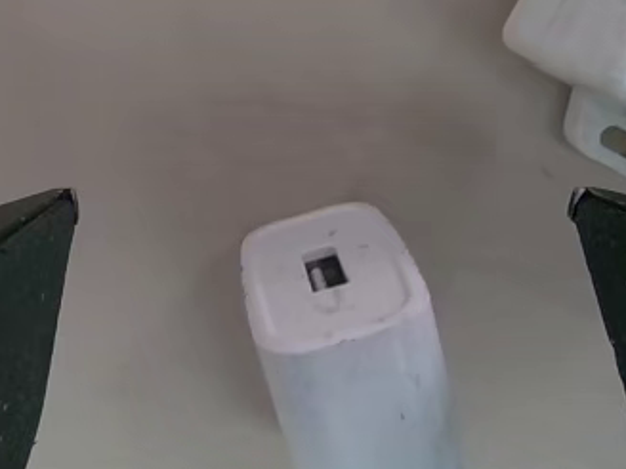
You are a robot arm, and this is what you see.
Pixel (390, 326) and pixel (460, 138) differ in depth, and the closer of them is pixel (390, 326).
Measured in 3D, the distance from the white charger at (365, 395) to pixel (270, 166) is 0.041 metres.
The camera's distance to pixel (270, 166) comes out to 0.126 metres.
The picture puts the white charger at (365, 395) at a depth of 0.106 metres.
Pixel (258, 267) lies at roughly 0.116 metres from the camera.
The 3D distance between pixel (258, 267) and pixel (63, 269) comes to 0.030 metres.
The estimated depth of pixel (352, 407) from the camera is 0.107 metres.
Seen from the camera, pixel (342, 31) lies at a depth of 0.117 metres.
